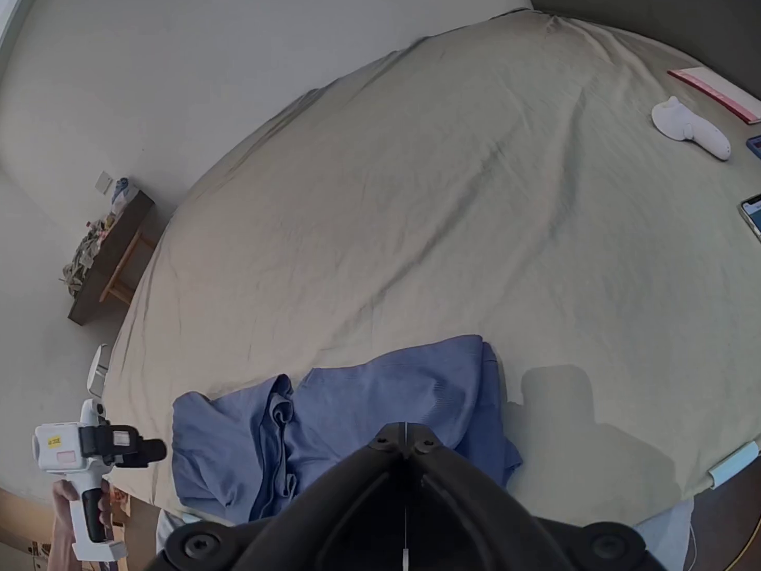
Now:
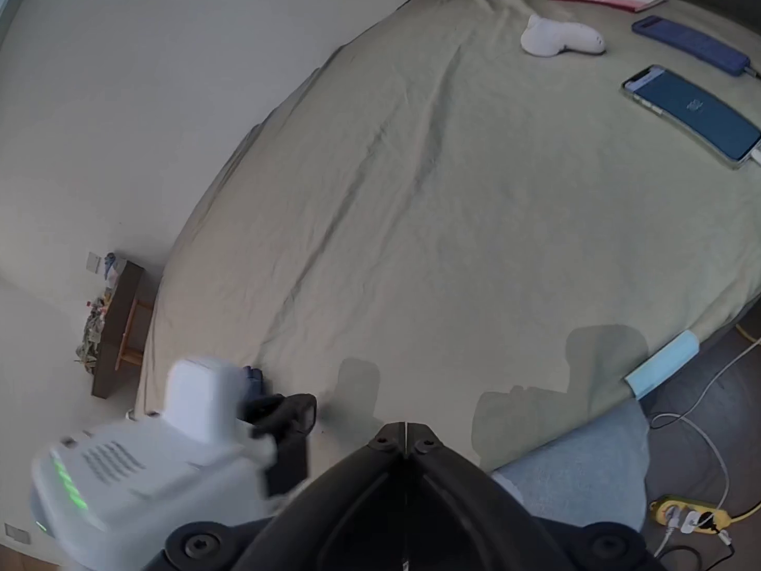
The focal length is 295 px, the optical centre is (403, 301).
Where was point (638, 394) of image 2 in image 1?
[715, 485]
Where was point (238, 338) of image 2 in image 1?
[277, 328]
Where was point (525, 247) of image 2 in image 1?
[658, 340]
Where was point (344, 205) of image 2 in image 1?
[451, 218]
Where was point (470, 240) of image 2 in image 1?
[610, 315]
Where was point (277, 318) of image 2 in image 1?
[344, 325]
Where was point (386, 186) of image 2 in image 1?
[510, 217]
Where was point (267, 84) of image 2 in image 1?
[339, 52]
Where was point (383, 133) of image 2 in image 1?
[500, 152]
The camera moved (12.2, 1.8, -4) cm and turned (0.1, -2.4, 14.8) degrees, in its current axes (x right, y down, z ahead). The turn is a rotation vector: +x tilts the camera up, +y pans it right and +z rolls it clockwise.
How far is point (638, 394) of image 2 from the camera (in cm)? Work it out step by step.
Same point in image 1: (715, 485)
Lens distortion: too large to triangulate
Estimated depth: about 12.6 cm
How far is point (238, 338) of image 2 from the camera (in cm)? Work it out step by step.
Same point in image 1: (277, 328)
Lens distortion: too large to triangulate
Estimated depth: about 41.4 cm
